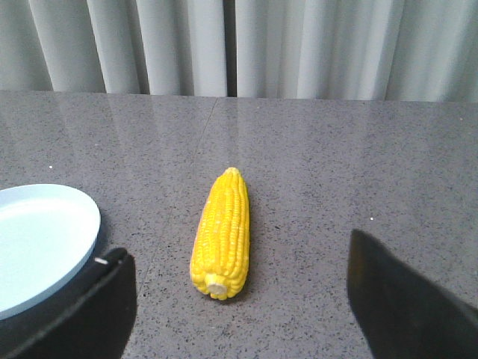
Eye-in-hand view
Prompt: Tell me the sideways distance I'd have to cover to line up with the plate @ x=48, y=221.
A: 21.5 centimeters to the left
B: 21.5 centimeters to the right
Response: A

Prompt: Gripper needs to go left or right to reach the corn?
A: right
B: left
Response: B

Prompt: How deep is the corn relative to the fingertips, in the gripper's pointing direction?
A: 26.7 centimeters
B: 16.5 centimeters
Response: B

Prompt: How far ahead along the tool axis is the plate from the TCP?
A: 26.9 centimeters
B: 54.8 centimeters
Response: A

